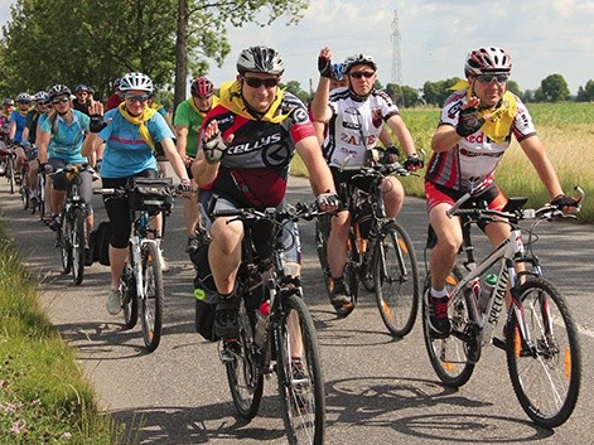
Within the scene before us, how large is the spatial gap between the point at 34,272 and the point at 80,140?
5.76ft

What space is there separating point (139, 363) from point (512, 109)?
3.00m

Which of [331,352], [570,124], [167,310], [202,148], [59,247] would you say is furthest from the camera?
[570,124]

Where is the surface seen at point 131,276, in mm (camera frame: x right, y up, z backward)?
(-1253, -411, -8176)

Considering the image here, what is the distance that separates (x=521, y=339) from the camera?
5.47m

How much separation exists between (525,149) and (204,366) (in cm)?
250

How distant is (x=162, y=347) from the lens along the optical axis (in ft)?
25.3

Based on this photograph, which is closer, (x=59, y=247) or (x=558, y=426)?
(x=558, y=426)

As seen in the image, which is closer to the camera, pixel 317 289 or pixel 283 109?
pixel 283 109

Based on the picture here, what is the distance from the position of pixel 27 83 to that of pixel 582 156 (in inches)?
1945

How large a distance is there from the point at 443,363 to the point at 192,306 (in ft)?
10.8

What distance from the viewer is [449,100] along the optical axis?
20.5ft

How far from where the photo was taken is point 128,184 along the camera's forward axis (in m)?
8.27

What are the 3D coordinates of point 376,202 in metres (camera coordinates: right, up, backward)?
(0.61, 0.16, -8.34)

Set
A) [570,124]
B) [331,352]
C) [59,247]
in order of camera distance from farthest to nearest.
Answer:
[570,124] → [59,247] → [331,352]

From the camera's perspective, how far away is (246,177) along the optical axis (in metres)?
5.73

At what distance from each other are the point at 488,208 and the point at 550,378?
1265 mm

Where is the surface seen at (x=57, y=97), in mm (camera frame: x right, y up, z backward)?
(-2654, 1383, -11922)

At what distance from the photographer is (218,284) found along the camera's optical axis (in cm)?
564

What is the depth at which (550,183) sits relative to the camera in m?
6.11

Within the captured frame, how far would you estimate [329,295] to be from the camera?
28.1ft

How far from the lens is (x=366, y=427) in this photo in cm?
558
